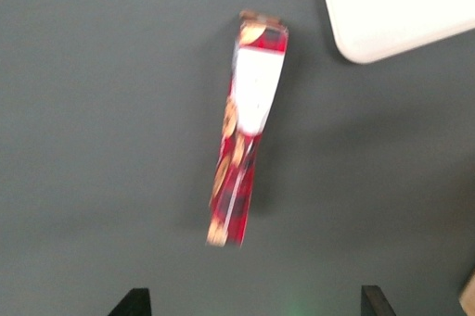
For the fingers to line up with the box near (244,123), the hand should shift 2.0 cm to the left.
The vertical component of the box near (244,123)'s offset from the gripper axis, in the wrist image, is 6.9 cm up.
